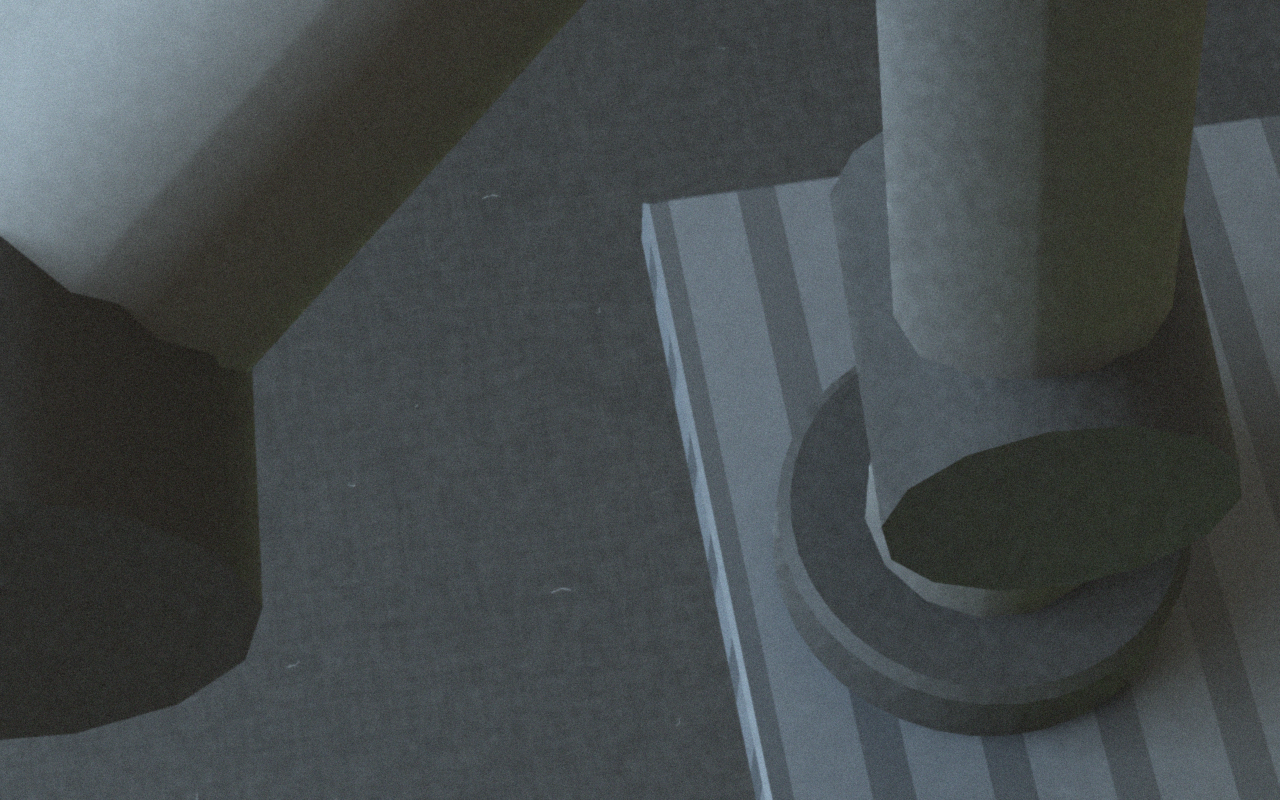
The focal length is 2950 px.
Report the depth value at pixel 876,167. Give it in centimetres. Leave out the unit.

87.2

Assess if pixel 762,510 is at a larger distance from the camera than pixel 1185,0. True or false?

true

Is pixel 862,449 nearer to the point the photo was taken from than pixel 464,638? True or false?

true

